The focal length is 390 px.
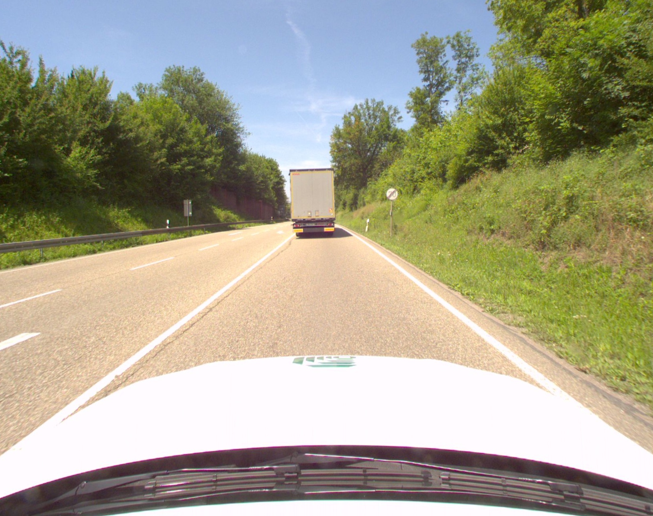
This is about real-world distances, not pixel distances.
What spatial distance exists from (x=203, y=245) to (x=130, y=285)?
1197 cm

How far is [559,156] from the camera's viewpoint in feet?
36.1

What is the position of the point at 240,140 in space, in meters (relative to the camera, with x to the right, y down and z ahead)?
(-14.43, -19.46, 62.76)

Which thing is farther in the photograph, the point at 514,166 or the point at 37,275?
the point at 514,166

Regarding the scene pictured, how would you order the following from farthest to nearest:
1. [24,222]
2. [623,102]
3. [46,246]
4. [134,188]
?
[134,188], [24,222], [46,246], [623,102]

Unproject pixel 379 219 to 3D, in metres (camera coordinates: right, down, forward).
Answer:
(4.14, -3.01, 30.32)

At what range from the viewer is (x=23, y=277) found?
1070cm

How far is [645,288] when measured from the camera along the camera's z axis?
5734mm

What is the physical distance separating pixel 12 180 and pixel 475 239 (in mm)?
20399

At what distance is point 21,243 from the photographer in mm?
15561

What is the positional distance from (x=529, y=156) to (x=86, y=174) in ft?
79.1

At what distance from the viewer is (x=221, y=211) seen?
47891 millimetres

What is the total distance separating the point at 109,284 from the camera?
9.20 meters

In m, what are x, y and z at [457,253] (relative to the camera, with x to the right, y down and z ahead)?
(3.57, -0.16, 10.81)

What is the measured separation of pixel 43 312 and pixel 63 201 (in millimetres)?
17499

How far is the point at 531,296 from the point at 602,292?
991mm

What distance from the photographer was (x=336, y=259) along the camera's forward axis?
40.8 ft

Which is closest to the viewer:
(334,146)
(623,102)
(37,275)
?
(623,102)

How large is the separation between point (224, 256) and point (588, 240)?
11.2 m

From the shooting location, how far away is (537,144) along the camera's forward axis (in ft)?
37.5

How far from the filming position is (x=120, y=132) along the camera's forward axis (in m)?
25.4

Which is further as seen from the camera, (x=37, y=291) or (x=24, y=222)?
(x=24, y=222)

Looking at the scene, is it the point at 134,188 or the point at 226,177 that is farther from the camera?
the point at 226,177
